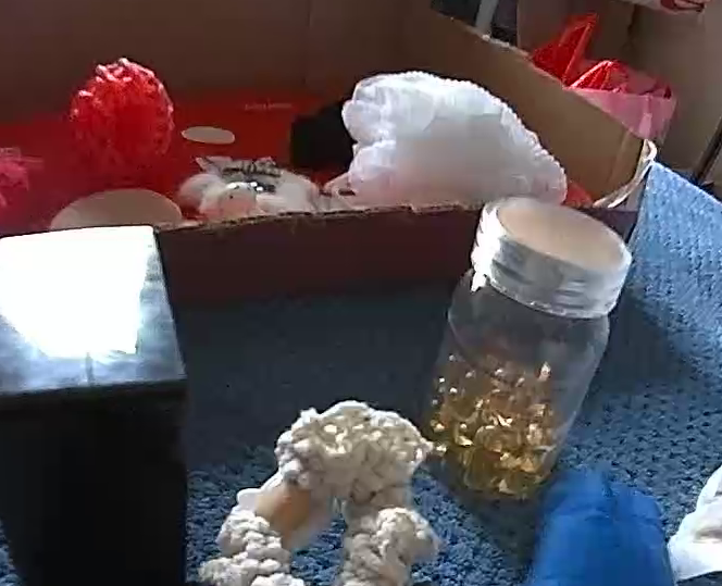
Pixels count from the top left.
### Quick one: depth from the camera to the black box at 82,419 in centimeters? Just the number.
10.8

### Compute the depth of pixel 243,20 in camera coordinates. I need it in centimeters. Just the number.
42.8

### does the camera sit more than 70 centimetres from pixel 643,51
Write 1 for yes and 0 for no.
1

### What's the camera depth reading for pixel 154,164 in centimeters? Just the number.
30.4

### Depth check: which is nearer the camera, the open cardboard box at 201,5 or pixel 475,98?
pixel 475,98

